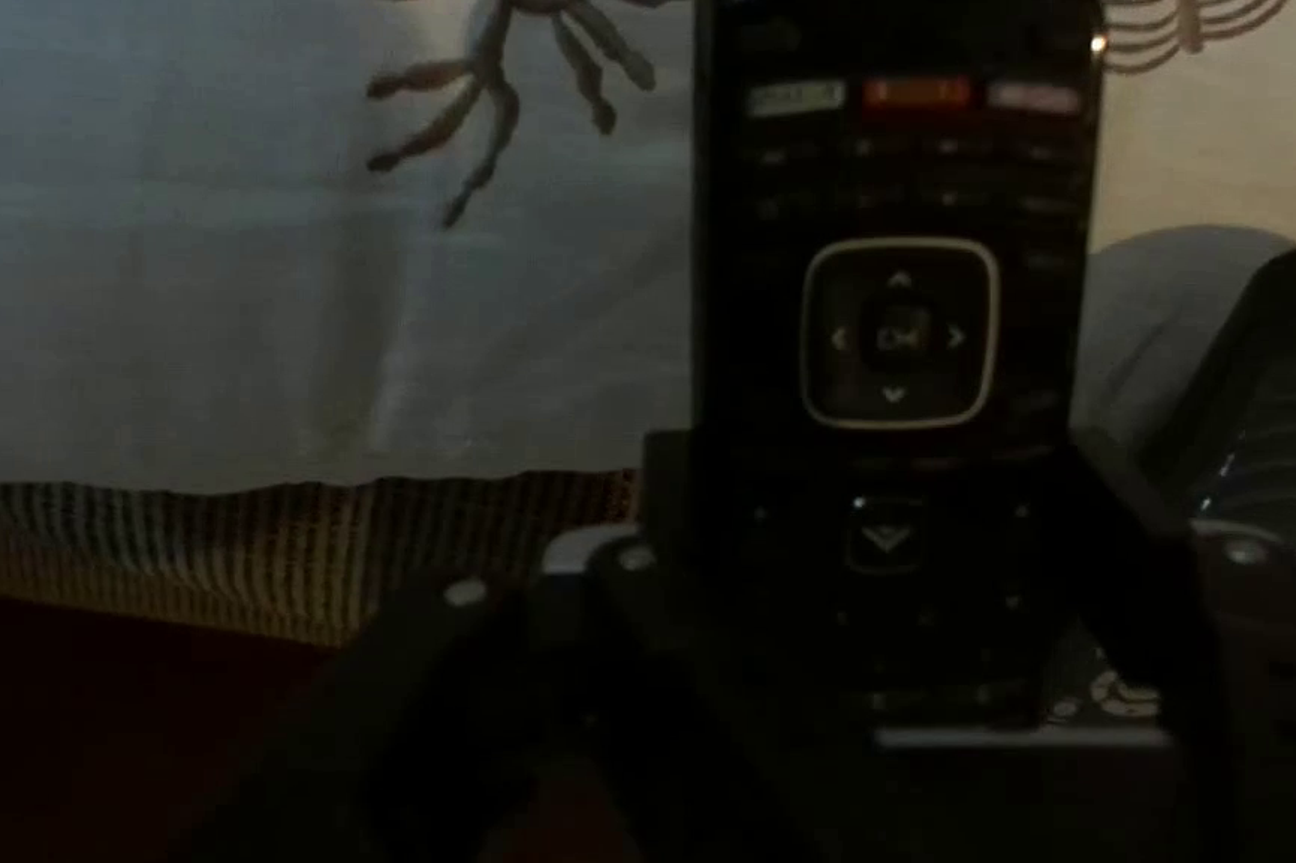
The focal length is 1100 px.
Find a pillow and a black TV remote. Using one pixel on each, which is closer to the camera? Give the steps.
Pillow: at (201, 187), depth ≈ 18.6 cm
Black TV remote: at (900, 35), depth ≈ 13.3 cm
Depths: 13.3 < 18.6
Closer to the camera: black TV remote
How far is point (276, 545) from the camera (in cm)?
28.1
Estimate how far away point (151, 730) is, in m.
0.460
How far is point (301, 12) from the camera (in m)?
0.187
